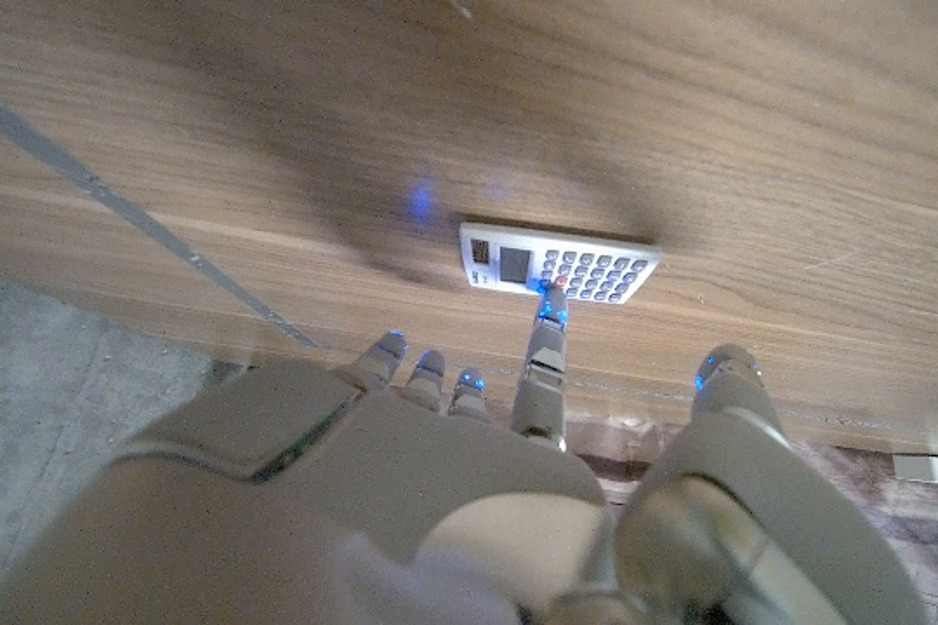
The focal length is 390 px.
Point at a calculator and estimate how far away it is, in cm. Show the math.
Location: (520, 259)
Endpoints: (461, 253), (649, 276)
Size in pixels = √((649 - 461)² + (276 - 253)²) = 189 px
True size ≈ 8.4 cm
Distance from the camera = focal length × true size / size in pixels = 390 × 8.4 / 189 = 17.3 cm
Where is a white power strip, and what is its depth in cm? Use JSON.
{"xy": [933, 469], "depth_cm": 73.9}
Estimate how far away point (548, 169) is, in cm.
12.5
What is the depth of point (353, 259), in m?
0.21
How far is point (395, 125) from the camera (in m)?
0.12
